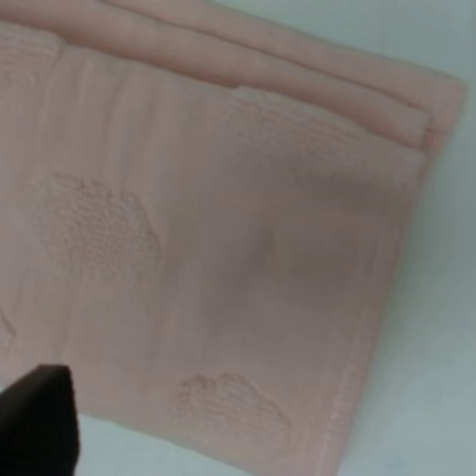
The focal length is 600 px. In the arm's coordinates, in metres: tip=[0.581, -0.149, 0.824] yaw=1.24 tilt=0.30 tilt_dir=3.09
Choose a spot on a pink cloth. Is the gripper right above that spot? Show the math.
Pink cloth: at (183, 238)
Spot straight below the gripper: (302, 325)
Gap right in the image ≈ -0.034 m
Gap up in the image ≈ 0.025 m
Image right, in the arm's axes = (cos(yaw), sin(yaw)) = (cos(1.24), sin(1.24)) = (0.325, 0.946)
Image up, in the arm's axes = (-sin(yaw), cos(yaw)) = (-0.946, 0.325)
Move = gap right × image right + gap up × image up = -0.034 × (0.325, 0.946) + 0.025 × (-0.946, 0.325) = (-0.035, -0.024) m
Goal = tip + move = (0.581, -0.149) + (-0.035, -0.024) = (0.546, -0.173) m
Distance to move = √((-0.035)² + (-0.024)²) = 0.042 m
Lined up (within 0.02 m)? 0.042 ≥ 0.02, so no
